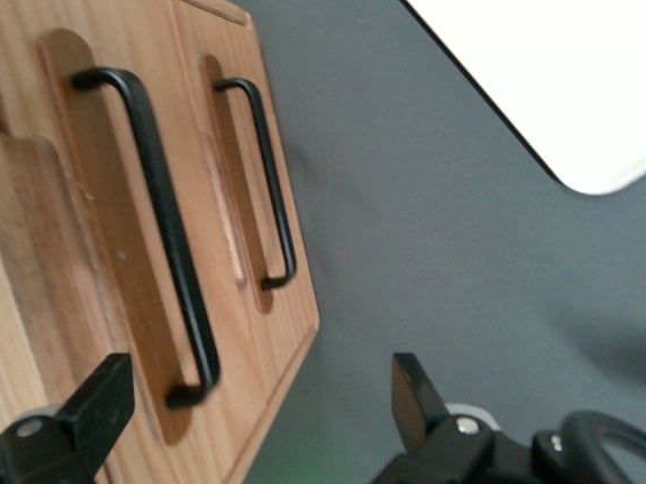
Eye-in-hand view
Give a pixel on a thin black bar handle, and its distance along the optical axis in cm. It may not be in the frame, in which case answer "NOT_FOUND".

<166, 232>, 20.3 centimeters

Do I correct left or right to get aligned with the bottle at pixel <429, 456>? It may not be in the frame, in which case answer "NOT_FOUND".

NOT_FOUND

In a straight line, how far is the matching handle at pixel <271, 181> from the fingertips in cm? It may not be in the frame, in which case answer "NOT_FOUND".

Distance from the fingertips to the matching handle at pixel <271, 181>: 19.9 centimeters.

